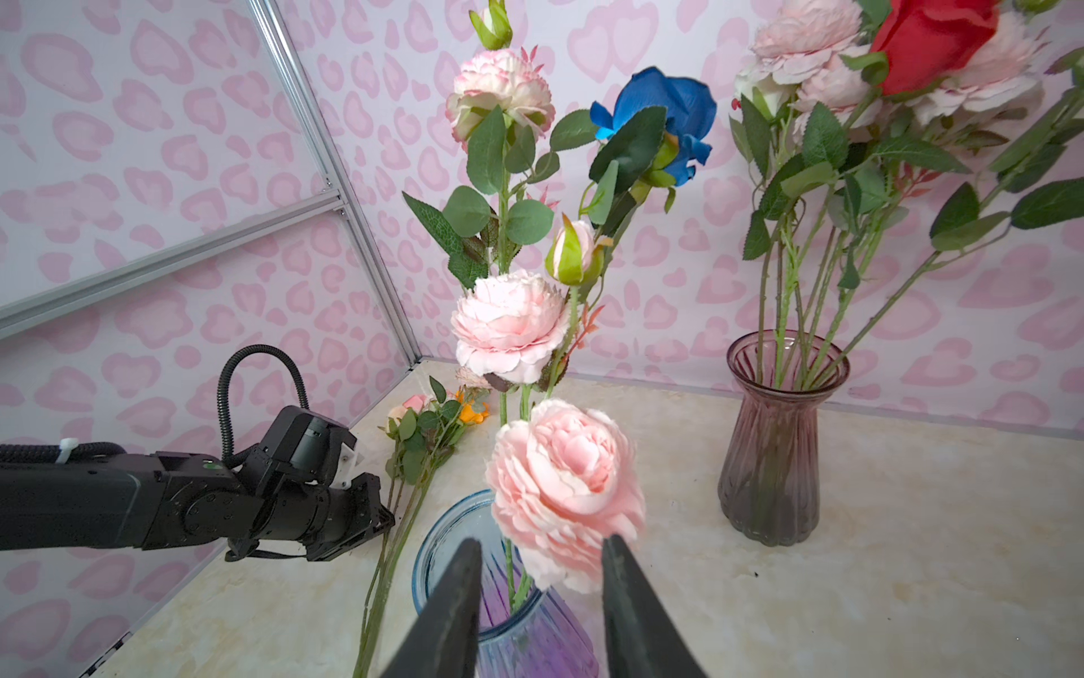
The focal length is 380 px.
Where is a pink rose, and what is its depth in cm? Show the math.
Location: (559, 469)
Edges: (505, 536), (634, 453)
Apparent size = sqrt((634 - 505)**2 + (536 - 453)**2) = 153 px
Actual size ~ 6.5 cm
Depth = focal length * actual size / apparent size = 380 * 6.5 / 153 = 16.1 cm
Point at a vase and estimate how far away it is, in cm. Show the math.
Location: (769, 483)
Edges: (751, 538), (794, 332)
Apparent size = sqrt((794 - 751)**2 + (538 - 332)**2) = 210 px
Actual size ~ 22.4 cm
Depth = focal length * actual size / apparent size = 380 * 22.4 / 210 = 40.5 cm
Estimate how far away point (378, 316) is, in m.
0.931
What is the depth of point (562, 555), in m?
0.152
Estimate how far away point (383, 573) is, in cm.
50.3
